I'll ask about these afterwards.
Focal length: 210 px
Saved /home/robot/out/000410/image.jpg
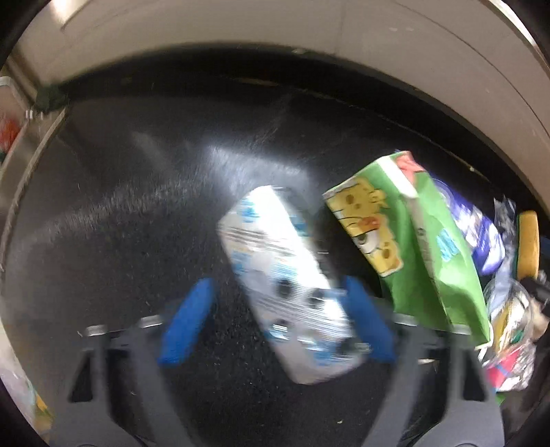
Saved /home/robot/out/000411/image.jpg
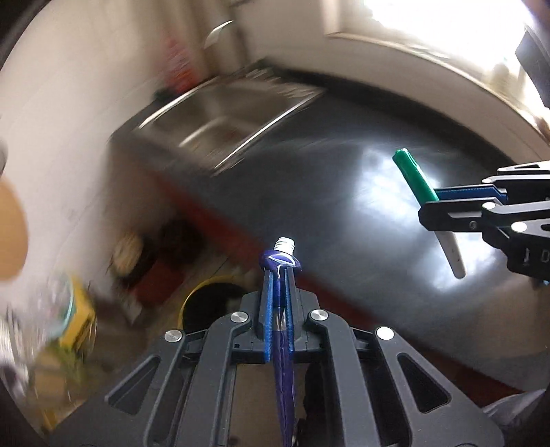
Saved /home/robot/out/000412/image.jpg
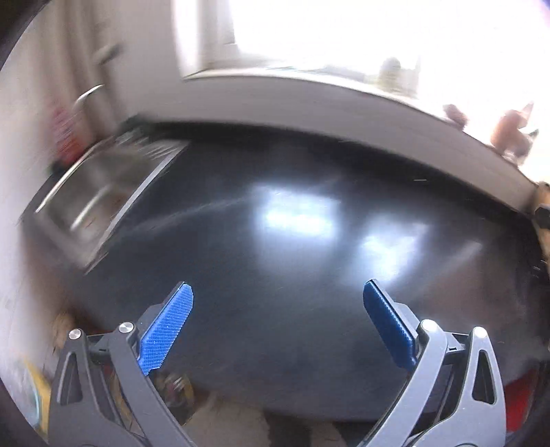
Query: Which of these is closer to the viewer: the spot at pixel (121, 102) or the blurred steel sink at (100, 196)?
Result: spot at pixel (121, 102)
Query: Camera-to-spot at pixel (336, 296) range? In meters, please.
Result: 0.267
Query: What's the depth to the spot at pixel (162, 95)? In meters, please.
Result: 0.454
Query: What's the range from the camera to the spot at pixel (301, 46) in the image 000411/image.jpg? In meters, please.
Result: 0.466
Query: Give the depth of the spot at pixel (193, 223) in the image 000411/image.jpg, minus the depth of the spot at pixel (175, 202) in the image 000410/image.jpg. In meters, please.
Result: 0.917
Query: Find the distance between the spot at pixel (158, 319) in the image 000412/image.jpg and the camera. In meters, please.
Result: 0.075
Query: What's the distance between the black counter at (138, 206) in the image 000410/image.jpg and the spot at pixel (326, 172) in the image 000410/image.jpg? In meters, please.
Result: 0.134
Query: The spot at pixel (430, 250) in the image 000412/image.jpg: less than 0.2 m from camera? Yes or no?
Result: No
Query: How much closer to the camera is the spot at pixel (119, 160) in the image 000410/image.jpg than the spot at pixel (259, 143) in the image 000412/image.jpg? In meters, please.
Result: 0.351
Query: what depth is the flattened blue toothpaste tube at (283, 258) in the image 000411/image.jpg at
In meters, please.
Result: 0.131
